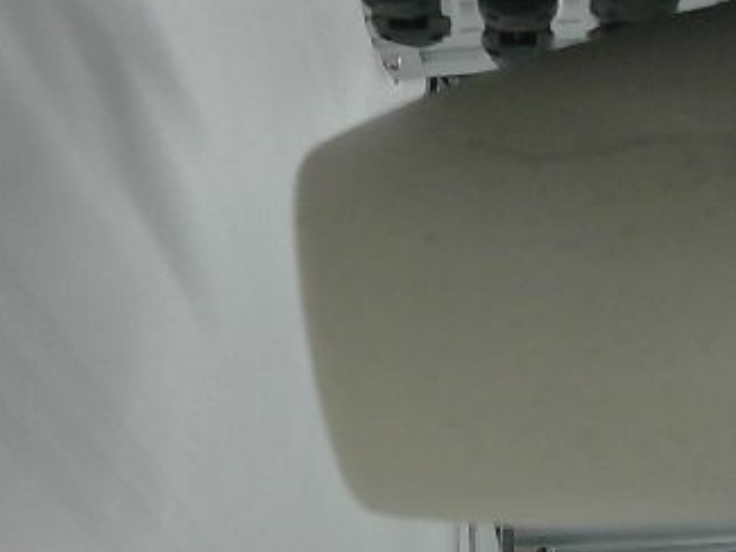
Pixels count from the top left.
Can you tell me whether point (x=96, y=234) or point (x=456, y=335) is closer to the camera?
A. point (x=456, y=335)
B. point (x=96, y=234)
A
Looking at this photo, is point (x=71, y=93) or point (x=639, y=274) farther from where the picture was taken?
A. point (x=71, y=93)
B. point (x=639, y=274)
A
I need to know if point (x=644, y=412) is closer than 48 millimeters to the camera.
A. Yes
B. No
B
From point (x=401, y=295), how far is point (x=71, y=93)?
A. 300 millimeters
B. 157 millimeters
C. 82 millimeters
B
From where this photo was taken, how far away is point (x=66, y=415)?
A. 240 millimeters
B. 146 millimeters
A
